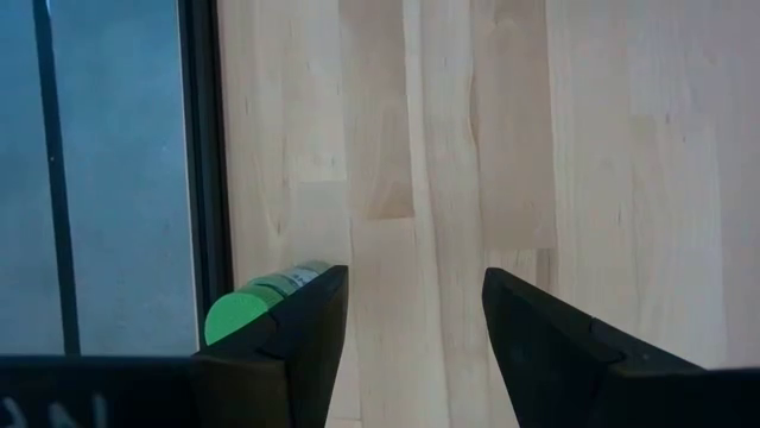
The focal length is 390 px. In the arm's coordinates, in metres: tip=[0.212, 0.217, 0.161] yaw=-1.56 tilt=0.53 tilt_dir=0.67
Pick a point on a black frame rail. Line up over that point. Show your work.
Black frame rail: at (215, 156)
Spot straight below the gripper: (478, 259)
Offset right in the picture ≈ -0.198 m
Offset up in the picture ≈ 0.079 m
Picture right, in the arm's axes = (cos(yaw), sin(yaw)) = (cos(-1.56), sin(-1.56)) = (0.011, -1.000)
Picture up, in the arm's axes = (-sin(yaw), cos(yaw)) = (1.000, 0.011)
Move = offset right * picture right + offset up * picture up = -0.198 * (0.011, -1.000) + 0.079 * (1.000, 0.011) = (0.077, 0.199) m
Target = tip + move = (0.212, 0.217) + (0.077, 0.199) = (0.289, 0.416) m
Length of the move = sqrt(0.077^2 + 0.199^2) = 0.213 m
Lined up already (within 0.02 m)? 0.213 >= 0.02, so no
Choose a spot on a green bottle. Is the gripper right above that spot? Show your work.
Green bottle: at (244, 312)
Spot straight below the gripper: (478, 259)
Offset right in the picture ≈ -0.108 m
Offset up in the picture ≈ -0.024 m
Picture right, in the arm's axes = (cos(yaw), sin(yaw)) = (cos(-1.56), sin(-1.56)) = (0.011, -1.000)
Picture up, in the arm's axes = (-sin(yaw), cos(yaw)) = (1.000, 0.011)
Move = offset right * picture right + offset up * picture up = -0.108 * (0.011, -1.000) + (-0.024) * (1.000, 0.011) = (-0.025, 0.108) m
Target = tip + move = (0.212, 0.217) + (-0.025, 0.108) = (0.187, 0.325) m
Length of the move = sqrt((-0.025)^2 + 0.108^2) = 0.111 m
Lined up (within 0.02 m)? 0.111 >= 0.02, so no
